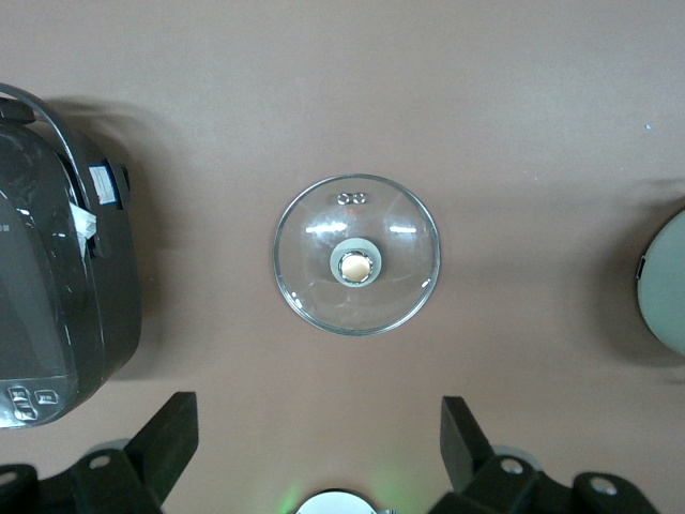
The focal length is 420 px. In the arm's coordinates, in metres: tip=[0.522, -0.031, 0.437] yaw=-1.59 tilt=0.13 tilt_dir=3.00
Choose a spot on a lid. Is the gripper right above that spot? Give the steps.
Lid: at (358, 243)
Going straight down, the gripper lands at: (342, 243)
Offset right in the picture ≈ 0.020 m
Offset up in the picture ≈ -0.001 m
Picture right, in the arm's axes = (cos(yaw), sin(yaw)) = (cos(-1.59), sin(-1.59)) = (-0.019, -1.000)
Picture up, in the arm's axes = (-sin(yaw), cos(yaw)) = (1.000, -0.019)
Move = offset right × picture right + offset up × picture up = 0.020 × (-0.019, -1.000) + (-0.001) × (1.000, -0.019) = (-0.001, -0.020) m
Target = tip + move = (0.522, -0.031) + (-0.001, -0.020) = (0.521, -0.051) m
Length of the move = √((-0.001)² + (-0.020)²) = 0.02002 m
Lined up (within 0.02 m)? 0.02002 ≥ 0.02, so no
